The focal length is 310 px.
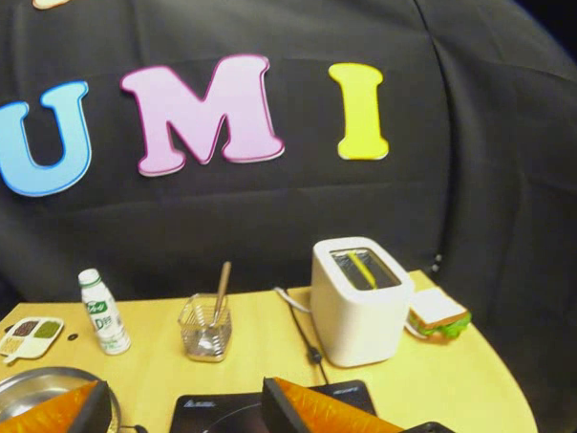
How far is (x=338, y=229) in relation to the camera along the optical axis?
886 mm

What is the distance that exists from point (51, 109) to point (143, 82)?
0.26 meters

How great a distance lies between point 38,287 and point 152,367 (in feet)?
1.83

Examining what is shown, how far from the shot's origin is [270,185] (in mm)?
803

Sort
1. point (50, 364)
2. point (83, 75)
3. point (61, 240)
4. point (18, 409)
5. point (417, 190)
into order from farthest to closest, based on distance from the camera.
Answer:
1. point (417, 190)
2. point (61, 240)
3. point (83, 75)
4. point (50, 364)
5. point (18, 409)

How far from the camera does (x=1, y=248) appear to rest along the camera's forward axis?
588 mm

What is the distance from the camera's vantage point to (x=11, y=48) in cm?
46.1

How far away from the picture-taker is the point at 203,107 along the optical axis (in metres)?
0.71

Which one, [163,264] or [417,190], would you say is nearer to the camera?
[163,264]

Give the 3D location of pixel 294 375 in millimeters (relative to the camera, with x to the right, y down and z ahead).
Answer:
(30, 291, 450)

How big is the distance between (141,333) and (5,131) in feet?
2.34

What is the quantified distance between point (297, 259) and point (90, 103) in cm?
74.6

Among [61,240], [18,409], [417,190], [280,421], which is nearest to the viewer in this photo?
[280,421]

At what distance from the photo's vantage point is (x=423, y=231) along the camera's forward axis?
97.1 cm

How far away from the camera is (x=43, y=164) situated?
23.97 inches

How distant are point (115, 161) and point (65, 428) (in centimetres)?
76.0

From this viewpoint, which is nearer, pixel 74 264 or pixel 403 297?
pixel 403 297

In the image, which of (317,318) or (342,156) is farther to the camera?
(342,156)

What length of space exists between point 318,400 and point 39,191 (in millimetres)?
861

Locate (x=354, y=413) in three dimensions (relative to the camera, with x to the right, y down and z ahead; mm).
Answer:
(35, 84, 98)

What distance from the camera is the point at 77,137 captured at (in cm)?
63.1

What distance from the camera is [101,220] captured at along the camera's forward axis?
27.91 inches

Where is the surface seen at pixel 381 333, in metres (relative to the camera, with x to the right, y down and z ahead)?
(0.156, 0.190, 0.429)
